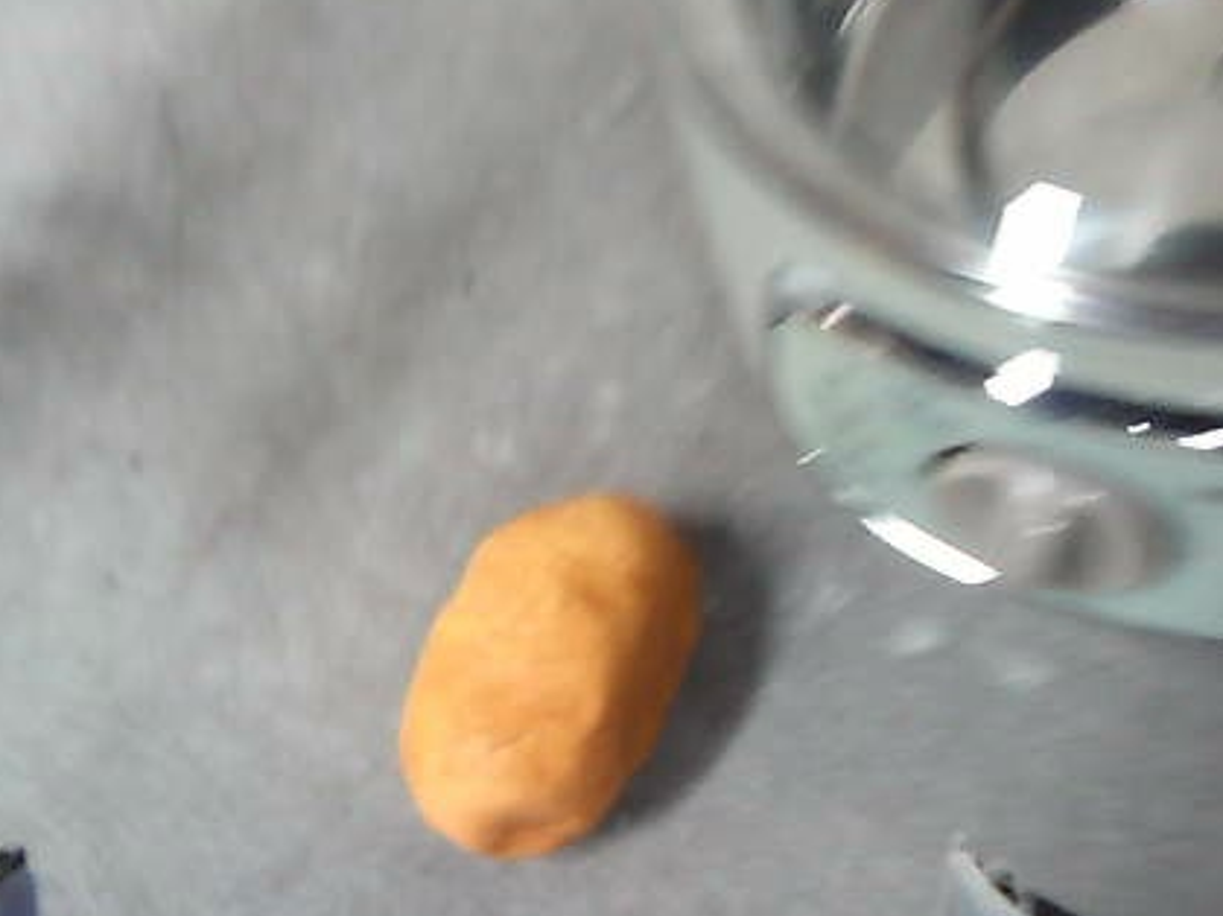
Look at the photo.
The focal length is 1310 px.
Of the potato at [553, 669] and the pot at [1078, 523], the one sitting further away is the potato.
A grasp on the potato at [553, 669] requires a jaw opening of about 6 cm.
The maximum extent of the potato at [553, 669] is roughly 9 cm.
